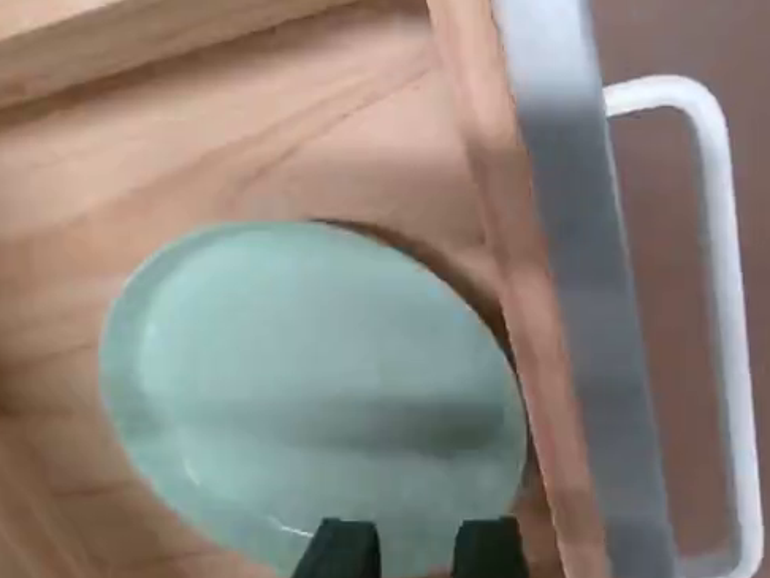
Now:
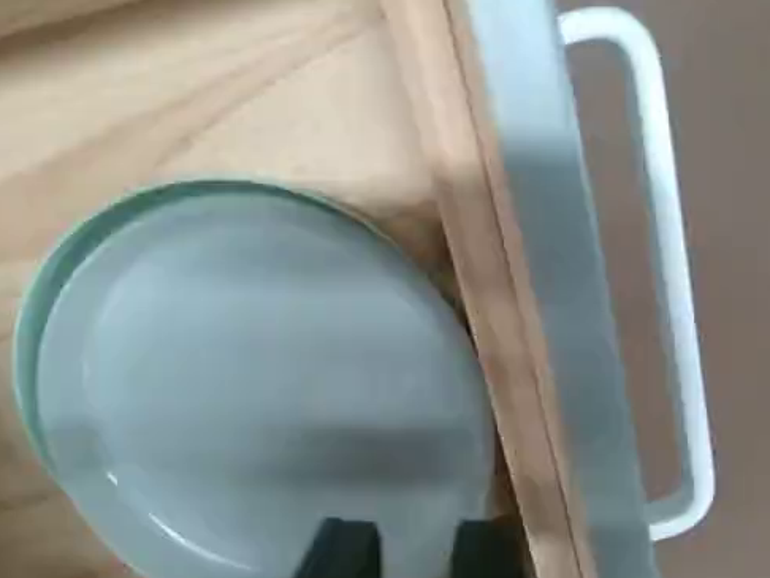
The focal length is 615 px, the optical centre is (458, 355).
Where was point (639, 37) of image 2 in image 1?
[707, 102]
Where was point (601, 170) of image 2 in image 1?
[681, 185]
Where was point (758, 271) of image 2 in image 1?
out of view
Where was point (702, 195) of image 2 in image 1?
out of view
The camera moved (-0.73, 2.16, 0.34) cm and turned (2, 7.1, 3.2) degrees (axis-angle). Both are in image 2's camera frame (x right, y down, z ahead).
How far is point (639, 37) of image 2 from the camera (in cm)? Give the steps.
Same point in image 1: (707, 102)
Lens distortion: small
Without the rotation = (707, 102) rotated by (-2, -7.1, -3.2) degrees = (607, 125)
Shift in y = 125 - 37 = 88 px
Pixels from centre = 125 - 355 = -230 px
Depth = (focal length * move down - pixels from centre * move ahead) / shift = (615 * 2.16 - (-230) * 0.34) / 88 = (1328.4 - (-78.2)) / 88 = 1406.6 / 88 = 16.0 cm
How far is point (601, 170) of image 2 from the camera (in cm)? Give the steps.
Same point in image 1: (681, 185)
Lens distortion: small
Without the rotation = (681, 185) rotated by (-2, -7.1, -3.2) degrees = (588, 204)
Shift in y = 204 - 170 = 34 px
Pixels from centre = 204 - 355 = -151 px
Depth = (focal length * move down - pixels from centre * move ahead) / shift = (615 * 2.16 - (-151) * 0.34) / 34 = (1328.4 - (-51.34)) / 34 = 1379.74 / 34 = 40.6 cm
